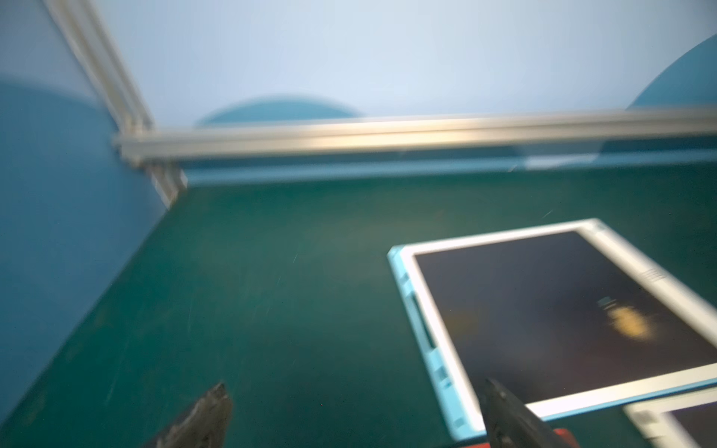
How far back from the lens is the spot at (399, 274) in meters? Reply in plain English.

From the lens, the spot at (399, 274) is about 0.263 m away.

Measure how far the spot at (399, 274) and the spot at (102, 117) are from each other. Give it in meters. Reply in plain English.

The spot at (399, 274) and the spot at (102, 117) sit about 0.418 m from each other.

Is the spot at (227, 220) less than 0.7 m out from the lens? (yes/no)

Yes.

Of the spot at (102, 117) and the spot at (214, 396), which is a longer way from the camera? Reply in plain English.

Comparing the spot at (102, 117) with the spot at (214, 396), the object at greater depth is the spot at (102, 117).

